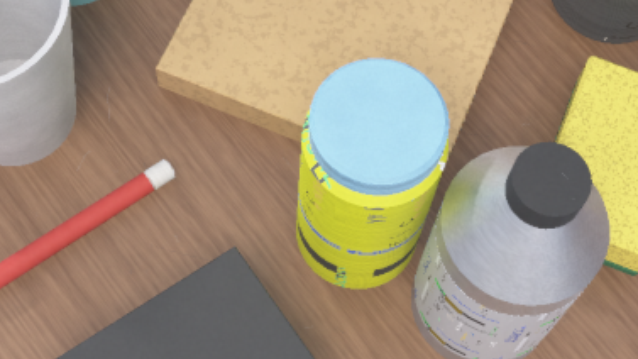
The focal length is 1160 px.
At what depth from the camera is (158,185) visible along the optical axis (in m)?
0.577

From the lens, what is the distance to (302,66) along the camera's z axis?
59.1 cm

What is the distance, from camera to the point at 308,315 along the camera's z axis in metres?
0.561

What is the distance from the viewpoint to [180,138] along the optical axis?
0.595 meters

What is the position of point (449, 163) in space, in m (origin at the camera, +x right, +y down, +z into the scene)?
(0.067, -0.008, 0.596)

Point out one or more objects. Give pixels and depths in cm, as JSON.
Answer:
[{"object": "jar", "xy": [369, 170], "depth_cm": 44.7}]

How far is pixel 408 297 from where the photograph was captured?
0.567 meters

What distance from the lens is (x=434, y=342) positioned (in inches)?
21.64

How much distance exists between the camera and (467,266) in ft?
1.501

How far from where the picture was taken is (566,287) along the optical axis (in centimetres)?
45.5
